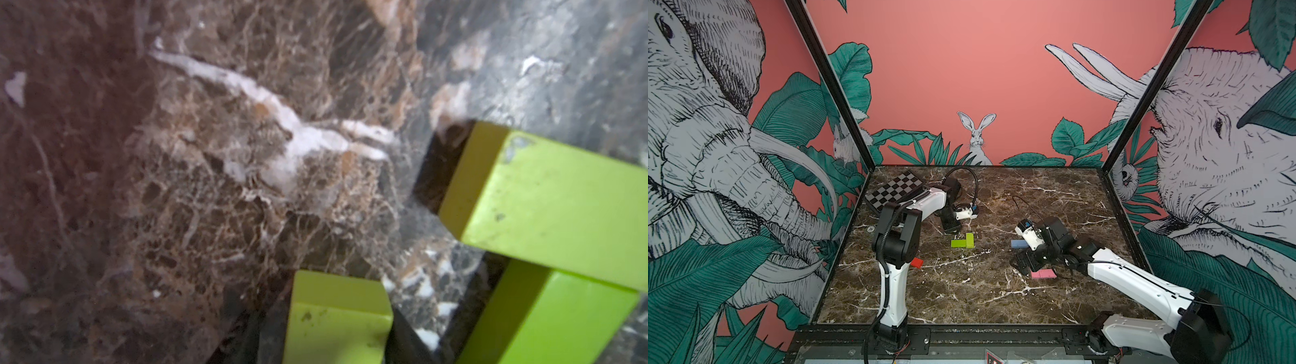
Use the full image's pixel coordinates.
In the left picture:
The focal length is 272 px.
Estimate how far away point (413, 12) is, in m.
0.070
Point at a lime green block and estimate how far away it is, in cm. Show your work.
Location: (333, 354)
Edge pixels: (284, 343), (382, 359)
Apparent size = sqrt((382 - 284)^2 + (359 - 343)^2) = 99 px
Actual size: about 3.0 cm
Distance from the camera = focal length * actual size / apparent size = 272 * 3.0 / 99 = 8.2 cm
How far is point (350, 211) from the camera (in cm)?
8.5
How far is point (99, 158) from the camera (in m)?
0.081
